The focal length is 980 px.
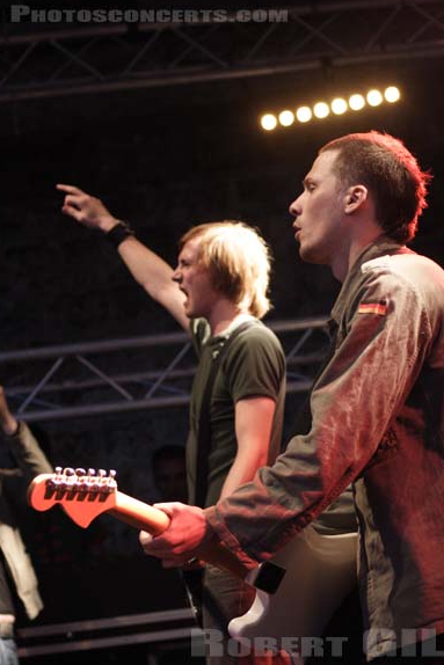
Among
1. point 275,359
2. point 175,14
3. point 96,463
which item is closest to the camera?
point 275,359

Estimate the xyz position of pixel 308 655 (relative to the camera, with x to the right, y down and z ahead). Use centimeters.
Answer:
(20, 73, 222)

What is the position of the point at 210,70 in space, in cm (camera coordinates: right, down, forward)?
(-8, -180, 673)

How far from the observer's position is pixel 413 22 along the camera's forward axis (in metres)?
7.77

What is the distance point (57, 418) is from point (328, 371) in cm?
461

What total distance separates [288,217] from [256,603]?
21.8 feet

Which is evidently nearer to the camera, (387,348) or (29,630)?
(387,348)

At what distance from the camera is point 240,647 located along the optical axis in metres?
2.93

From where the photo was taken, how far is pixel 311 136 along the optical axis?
28.1 ft

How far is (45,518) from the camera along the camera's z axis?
6.63 meters

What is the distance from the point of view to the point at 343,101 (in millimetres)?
7011

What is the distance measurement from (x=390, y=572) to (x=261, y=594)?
1.30 feet

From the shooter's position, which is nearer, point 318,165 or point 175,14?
point 318,165

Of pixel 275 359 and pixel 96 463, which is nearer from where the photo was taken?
pixel 275 359

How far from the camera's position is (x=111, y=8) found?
25.4 ft

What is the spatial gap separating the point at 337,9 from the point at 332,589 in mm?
5321

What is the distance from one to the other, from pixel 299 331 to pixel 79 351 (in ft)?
9.22

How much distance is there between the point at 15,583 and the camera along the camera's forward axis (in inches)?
220

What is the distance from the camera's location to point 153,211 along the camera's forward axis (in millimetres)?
8797

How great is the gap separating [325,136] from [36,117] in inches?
97.5

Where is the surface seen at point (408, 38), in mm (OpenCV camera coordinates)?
(1303, -2051, 6860)

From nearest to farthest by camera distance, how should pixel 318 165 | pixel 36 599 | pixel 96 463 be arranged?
pixel 318 165, pixel 36 599, pixel 96 463

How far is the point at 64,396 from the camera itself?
8.79 metres
